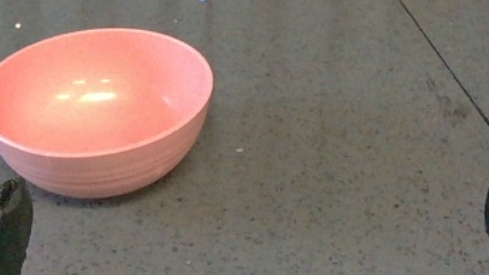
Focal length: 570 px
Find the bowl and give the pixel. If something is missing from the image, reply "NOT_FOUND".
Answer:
(94,109)
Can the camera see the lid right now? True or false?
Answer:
False
